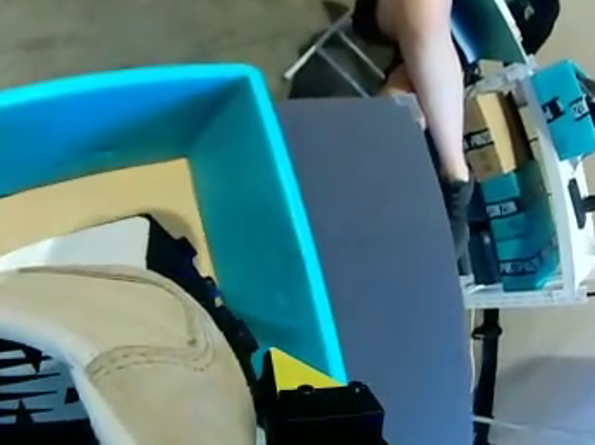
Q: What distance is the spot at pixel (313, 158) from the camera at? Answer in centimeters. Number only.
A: 37.1
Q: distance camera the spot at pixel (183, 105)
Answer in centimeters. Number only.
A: 18.5
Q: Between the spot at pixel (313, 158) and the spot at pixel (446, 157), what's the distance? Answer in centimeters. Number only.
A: 55.4
